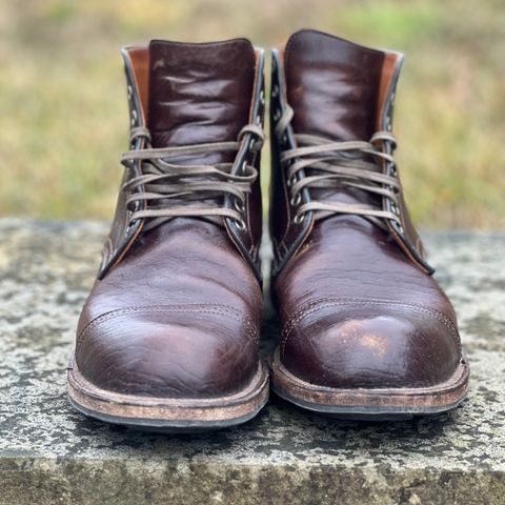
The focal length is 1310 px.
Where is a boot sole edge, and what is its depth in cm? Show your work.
Pixel: (168, 406)
Opposite edges: (69, 400), (261, 408)
Size in the image = sqrt((261 - 69)^2 + (408 - 400)^2) = 192 px
Actual size: about 9.9 cm
Distance = focal length * actual size / size in the image = 1310 * 9.9 / 192 = 67.5 cm
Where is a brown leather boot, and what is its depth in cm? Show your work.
Pixel: (349, 245)
Opposite edges: (315, 34), (381, 416)
Size in the image = sqrt((381 - 315)^2 + (416 - 34)^2) = 388 px
Actual size: about 23.4 cm
Distance = focal length * actual size / size in the image = 1310 * 23.4 / 388 = 79.0 cm
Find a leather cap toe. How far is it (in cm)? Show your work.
Pixel: (371, 346)
Opposite edges: (283, 346), (458, 346)
Size in the image = 458 - 283 = 175 px
Actual size: about 9.5 cm
Distance = focal length * actual size / size in the image = 1310 * 9.5 / 175 = 71.1 cm
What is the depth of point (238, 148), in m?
0.82
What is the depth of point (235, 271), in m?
0.77
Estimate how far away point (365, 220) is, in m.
0.81
